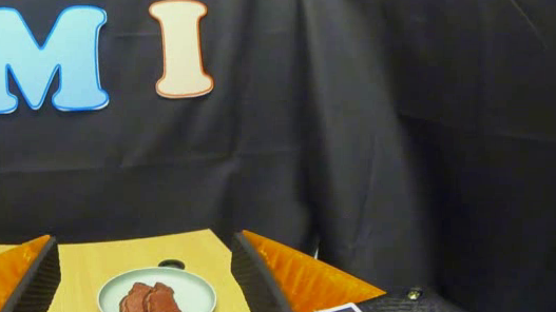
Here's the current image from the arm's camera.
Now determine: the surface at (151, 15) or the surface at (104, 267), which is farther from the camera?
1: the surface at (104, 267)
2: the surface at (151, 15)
2: the surface at (151, 15)
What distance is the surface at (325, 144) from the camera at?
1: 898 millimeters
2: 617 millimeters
1: 898 millimeters
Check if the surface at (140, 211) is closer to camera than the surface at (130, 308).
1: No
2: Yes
1: No
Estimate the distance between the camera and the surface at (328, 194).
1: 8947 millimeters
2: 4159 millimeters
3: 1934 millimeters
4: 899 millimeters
4: 899 millimeters
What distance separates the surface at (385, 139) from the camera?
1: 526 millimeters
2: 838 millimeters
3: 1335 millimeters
2: 838 millimeters
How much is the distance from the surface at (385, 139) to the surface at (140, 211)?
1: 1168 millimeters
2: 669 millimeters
2: 669 millimeters
